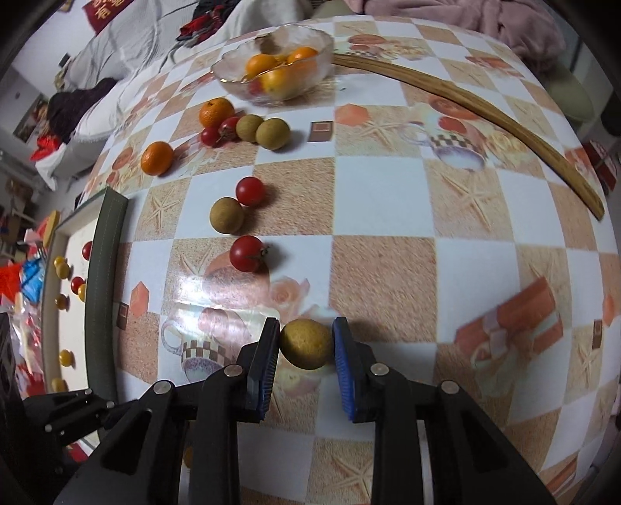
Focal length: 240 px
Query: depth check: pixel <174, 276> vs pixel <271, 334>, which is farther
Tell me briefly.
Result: Pixel <174, 276>, by depth.
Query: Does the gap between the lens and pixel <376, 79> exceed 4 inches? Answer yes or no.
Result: Yes
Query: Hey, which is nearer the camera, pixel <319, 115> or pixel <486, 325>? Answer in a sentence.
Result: It's pixel <486, 325>.
